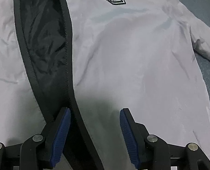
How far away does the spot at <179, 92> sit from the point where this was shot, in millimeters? 194
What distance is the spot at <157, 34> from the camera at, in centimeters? 20.2
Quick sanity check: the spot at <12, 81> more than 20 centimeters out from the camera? no
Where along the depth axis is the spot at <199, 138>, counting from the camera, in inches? 7.2
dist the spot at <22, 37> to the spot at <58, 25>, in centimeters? 4.7
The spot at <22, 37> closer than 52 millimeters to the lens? no
